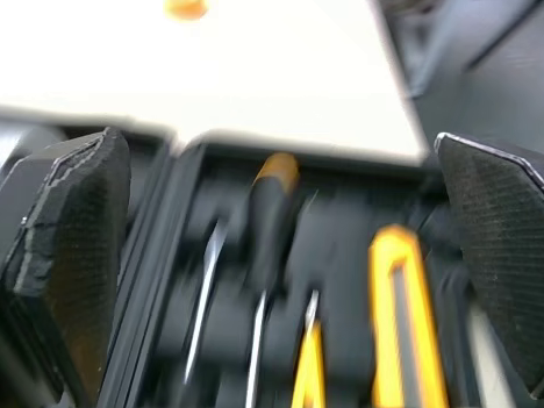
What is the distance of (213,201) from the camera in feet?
0.84

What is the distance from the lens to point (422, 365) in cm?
20.9

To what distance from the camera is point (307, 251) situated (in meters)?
0.24

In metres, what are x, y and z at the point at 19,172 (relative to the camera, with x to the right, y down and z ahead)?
(-0.038, -0.005, 0.067)

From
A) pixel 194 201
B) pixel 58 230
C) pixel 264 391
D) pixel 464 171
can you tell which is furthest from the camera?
pixel 194 201

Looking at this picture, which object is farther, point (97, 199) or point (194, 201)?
point (194, 201)

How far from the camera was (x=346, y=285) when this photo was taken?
0.23m

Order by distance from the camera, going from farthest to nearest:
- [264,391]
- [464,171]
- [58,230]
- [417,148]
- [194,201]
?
[417,148]
[194,201]
[264,391]
[464,171]
[58,230]

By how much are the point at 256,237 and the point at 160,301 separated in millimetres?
60

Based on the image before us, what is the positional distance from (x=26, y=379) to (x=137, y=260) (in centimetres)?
16.7

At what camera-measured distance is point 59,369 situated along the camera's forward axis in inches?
2.52

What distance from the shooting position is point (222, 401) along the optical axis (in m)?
0.19

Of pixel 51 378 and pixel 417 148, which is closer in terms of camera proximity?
pixel 51 378

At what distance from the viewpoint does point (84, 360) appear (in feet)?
0.22

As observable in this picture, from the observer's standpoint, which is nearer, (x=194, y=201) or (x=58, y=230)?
(x=58, y=230)

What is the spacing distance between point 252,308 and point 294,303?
20 mm

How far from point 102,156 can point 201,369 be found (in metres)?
0.14

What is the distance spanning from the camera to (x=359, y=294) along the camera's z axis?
22.9 cm

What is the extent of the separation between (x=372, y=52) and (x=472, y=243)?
363 mm

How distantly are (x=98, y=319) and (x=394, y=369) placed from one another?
164 millimetres

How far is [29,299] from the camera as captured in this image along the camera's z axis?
0.06m

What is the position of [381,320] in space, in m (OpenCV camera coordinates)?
(0.052, 0.055, 0.221)

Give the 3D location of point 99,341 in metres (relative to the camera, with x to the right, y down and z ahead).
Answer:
(-0.029, 0.023, 0.075)
